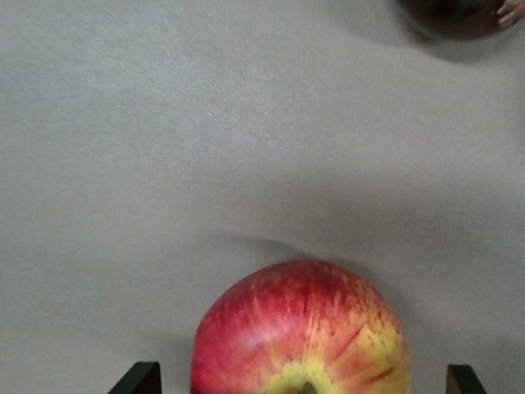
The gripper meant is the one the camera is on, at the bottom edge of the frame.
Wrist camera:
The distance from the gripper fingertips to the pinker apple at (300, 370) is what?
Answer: 0.028 m
